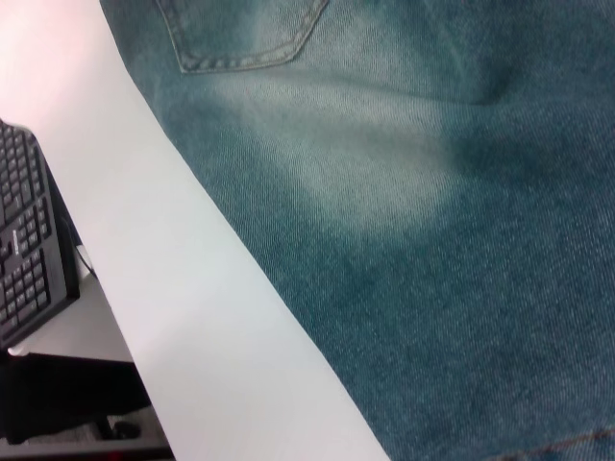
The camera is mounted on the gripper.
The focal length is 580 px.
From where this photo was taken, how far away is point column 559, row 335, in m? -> 0.195 metres
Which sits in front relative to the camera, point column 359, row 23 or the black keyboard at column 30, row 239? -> Point column 359, row 23
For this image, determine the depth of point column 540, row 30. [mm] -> 221 millimetres
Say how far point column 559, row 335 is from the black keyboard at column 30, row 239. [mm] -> 651 millimetres
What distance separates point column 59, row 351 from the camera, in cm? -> 72.1 centimetres
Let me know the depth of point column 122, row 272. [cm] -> 32.2 centimetres
